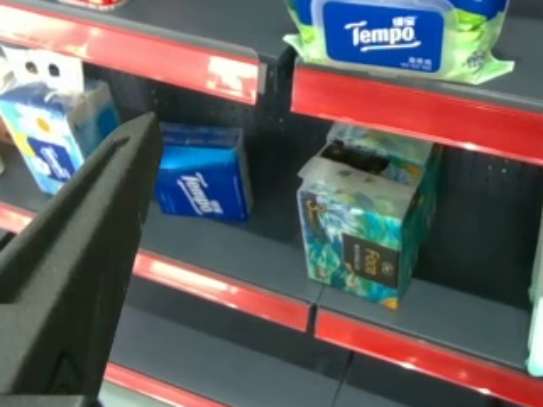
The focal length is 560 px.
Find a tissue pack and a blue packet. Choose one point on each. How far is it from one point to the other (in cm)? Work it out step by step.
Tissue pack: pixel (203, 178), depth ≈ 77.6 cm
Blue packet: pixel (398, 9), depth ≈ 41.7 cm
Gap across the image ≈ 26.8 cm
Depth gap = 77.6 - 41.7 = 35.9 cm
Total distance = sqrt(gap across the image^2 + depth gap^2) = sqrt(26.8^2 + 35.9^2) = 44.8 cm
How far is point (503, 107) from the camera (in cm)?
44.1
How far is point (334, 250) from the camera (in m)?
0.696
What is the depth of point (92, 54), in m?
0.539
